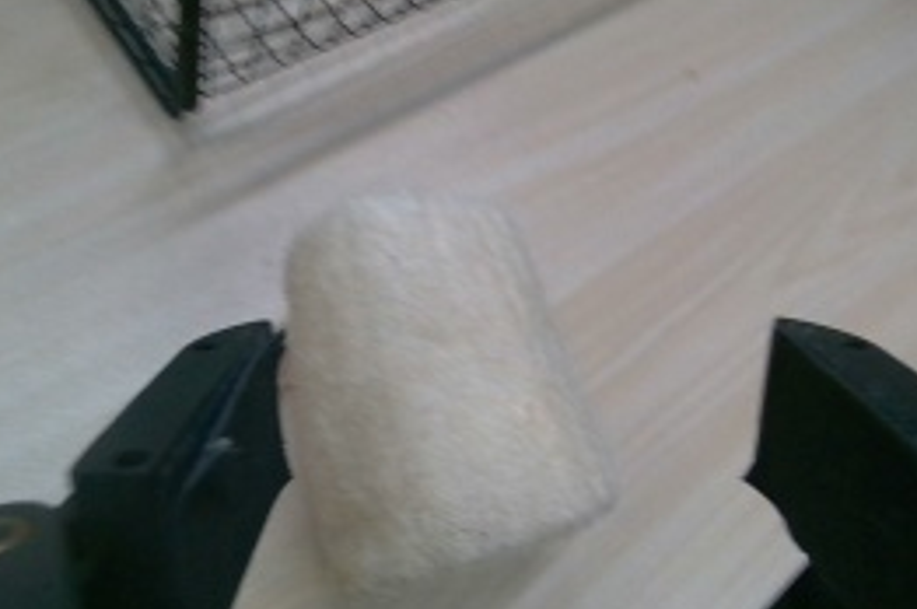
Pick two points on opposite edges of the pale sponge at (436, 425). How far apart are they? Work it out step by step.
Real size ≈ 7.6 cm
Edge pixels: (355, 201), (485, 559)
Size in the image = √((485 - 355)² + (559 - 201)²) = 381 px
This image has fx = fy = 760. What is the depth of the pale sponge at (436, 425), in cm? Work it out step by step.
Distance from the camera = focal length · real size / size in the image = 760 · 7.6 / 381 = 15.2 cm
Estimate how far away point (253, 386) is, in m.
0.086
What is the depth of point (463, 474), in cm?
14.0
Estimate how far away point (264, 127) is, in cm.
21.9
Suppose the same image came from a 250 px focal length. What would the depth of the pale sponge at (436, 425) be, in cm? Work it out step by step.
Distance from the camera = focal length · real size / size in the image = 250 · 7.6 / 381 = 5.0 cm
